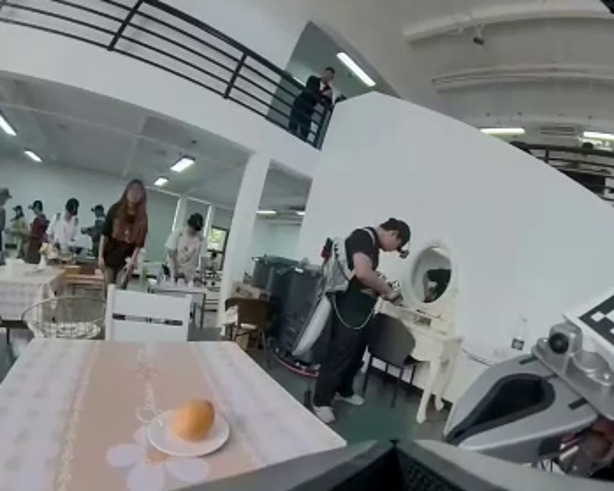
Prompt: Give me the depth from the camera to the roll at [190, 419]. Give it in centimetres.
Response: 41

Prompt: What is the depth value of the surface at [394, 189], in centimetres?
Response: 278

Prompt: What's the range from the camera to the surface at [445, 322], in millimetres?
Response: 1992

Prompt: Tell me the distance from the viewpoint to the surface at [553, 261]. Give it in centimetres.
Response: 152

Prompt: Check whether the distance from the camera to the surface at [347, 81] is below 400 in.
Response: Yes

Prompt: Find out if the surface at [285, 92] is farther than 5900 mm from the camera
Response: No

